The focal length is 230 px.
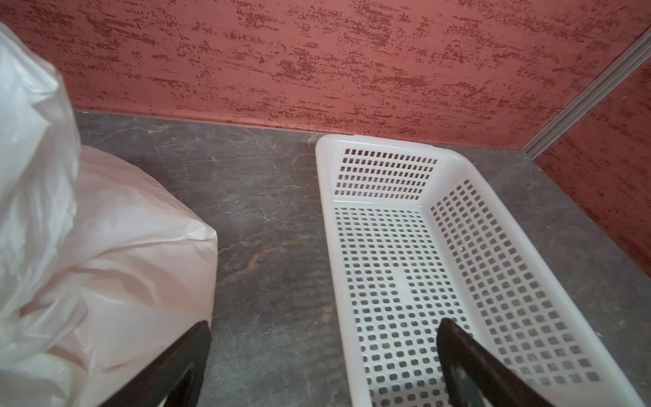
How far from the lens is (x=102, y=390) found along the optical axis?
0.140 metres

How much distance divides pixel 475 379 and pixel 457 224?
1.149 feet

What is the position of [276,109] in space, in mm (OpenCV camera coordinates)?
(-98, -181, 478)

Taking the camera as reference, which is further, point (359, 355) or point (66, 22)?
point (66, 22)

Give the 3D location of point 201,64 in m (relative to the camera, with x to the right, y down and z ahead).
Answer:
(-0.208, -0.220, 0.391)

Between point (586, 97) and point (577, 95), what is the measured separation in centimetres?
1.8

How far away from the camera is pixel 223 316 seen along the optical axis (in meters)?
0.257

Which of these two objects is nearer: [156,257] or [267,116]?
[156,257]

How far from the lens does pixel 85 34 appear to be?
13.23 inches

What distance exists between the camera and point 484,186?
1.127 ft

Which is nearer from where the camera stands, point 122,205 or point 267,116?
point 122,205

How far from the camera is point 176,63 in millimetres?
383

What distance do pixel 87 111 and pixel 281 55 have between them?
343mm

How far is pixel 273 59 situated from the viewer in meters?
0.405

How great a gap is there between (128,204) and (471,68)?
61.8 cm

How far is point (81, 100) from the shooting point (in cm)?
39.9

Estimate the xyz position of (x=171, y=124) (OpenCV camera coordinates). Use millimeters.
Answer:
(-274, -131, 413)

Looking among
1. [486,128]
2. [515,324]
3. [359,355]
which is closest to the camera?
[359,355]

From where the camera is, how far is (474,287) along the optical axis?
1.094ft

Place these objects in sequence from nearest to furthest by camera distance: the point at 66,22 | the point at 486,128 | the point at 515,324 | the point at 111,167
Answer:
the point at 111,167
the point at 515,324
the point at 66,22
the point at 486,128

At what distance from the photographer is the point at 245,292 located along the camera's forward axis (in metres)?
0.277

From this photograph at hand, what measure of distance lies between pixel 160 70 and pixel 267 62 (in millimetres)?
180

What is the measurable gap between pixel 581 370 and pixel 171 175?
538 mm
